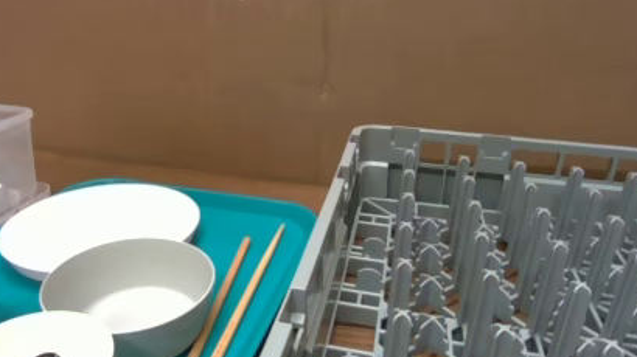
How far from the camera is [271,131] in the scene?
0.644 meters

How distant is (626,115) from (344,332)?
390 millimetres

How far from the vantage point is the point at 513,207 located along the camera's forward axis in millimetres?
499

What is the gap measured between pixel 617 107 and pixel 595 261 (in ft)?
0.689

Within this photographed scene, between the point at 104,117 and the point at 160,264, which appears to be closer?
the point at 160,264

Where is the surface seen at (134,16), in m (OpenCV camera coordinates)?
(-0.230, -0.202, 0.631)

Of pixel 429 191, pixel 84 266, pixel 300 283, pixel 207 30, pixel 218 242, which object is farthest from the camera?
pixel 207 30

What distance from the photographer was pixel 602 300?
40.9 centimetres

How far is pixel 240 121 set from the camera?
2.133ft

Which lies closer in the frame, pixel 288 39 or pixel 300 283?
pixel 300 283

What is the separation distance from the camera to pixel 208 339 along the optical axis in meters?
0.365

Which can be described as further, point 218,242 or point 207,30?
point 207,30

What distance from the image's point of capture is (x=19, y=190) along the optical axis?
54.8 centimetres

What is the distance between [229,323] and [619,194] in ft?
1.272

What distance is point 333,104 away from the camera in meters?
0.611

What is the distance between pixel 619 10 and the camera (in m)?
0.505

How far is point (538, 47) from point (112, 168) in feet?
1.799

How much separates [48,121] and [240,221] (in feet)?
1.257

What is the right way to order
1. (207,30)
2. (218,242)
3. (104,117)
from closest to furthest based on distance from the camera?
1. (218,242)
2. (207,30)
3. (104,117)

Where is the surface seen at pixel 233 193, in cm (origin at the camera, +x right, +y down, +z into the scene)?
(-10.5, 1.9, 62.1)

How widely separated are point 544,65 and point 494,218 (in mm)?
170

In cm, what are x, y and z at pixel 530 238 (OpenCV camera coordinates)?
(17.2, 4.9, 41.1)

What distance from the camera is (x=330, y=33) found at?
580 mm
